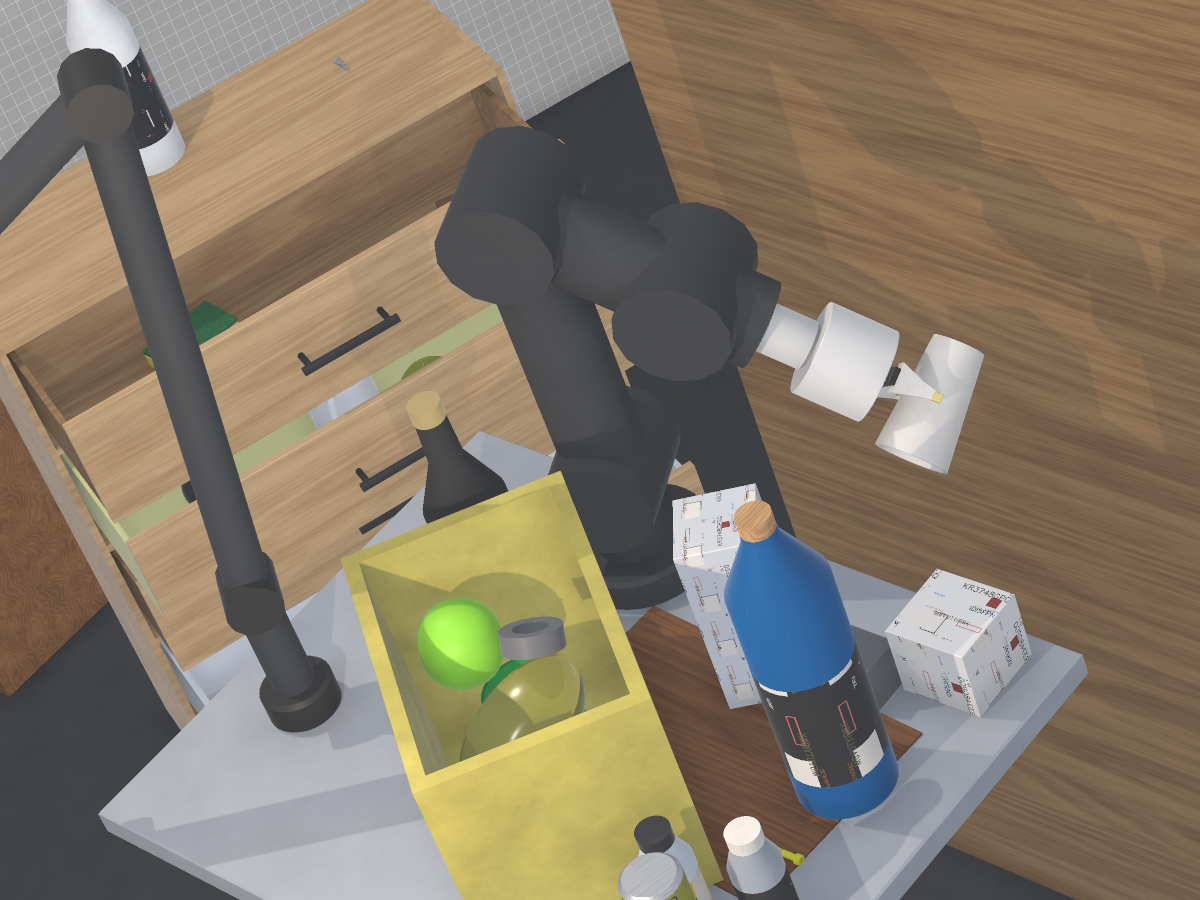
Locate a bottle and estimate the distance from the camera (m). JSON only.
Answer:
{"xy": [756, 863], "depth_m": 2.764}

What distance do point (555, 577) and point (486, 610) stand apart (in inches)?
4.13

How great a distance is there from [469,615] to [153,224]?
417mm

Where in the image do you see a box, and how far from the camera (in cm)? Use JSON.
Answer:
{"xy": [958, 642], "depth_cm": 291.5}

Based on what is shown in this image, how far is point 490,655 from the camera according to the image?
2937mm

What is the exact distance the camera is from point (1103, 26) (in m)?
2.950

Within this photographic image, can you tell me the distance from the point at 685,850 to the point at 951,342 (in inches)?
19.45

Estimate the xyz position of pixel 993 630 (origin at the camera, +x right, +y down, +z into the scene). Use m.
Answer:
(0.326, 0.150, 2.928)

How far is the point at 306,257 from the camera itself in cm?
422.0

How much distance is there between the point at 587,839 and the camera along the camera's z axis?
282.8cm

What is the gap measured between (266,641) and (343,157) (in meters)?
1.088

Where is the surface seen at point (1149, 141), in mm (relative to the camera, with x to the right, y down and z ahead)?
(468, -263, 3013)

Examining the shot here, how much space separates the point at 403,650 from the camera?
3.043 m

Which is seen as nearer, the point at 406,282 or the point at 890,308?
the point at 890,308

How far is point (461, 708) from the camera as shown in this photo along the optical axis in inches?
122.01

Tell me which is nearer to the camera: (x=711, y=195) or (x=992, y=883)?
(x=711, y=195)

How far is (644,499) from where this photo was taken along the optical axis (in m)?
3.070

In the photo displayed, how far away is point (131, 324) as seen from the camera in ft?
13.629

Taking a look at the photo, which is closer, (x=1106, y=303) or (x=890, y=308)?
(x=1106, y=303)
